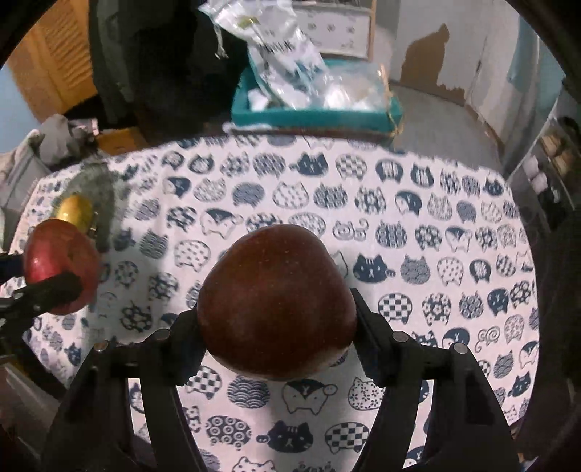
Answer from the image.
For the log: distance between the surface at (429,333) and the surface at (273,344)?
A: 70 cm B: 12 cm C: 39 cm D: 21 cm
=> D
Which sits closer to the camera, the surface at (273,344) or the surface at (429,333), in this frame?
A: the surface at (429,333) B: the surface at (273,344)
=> B
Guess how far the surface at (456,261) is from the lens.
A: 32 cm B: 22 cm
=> B
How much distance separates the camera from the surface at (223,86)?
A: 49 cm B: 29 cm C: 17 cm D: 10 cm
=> A
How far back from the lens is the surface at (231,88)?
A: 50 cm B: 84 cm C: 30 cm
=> A
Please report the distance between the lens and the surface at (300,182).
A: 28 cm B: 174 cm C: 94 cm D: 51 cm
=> A
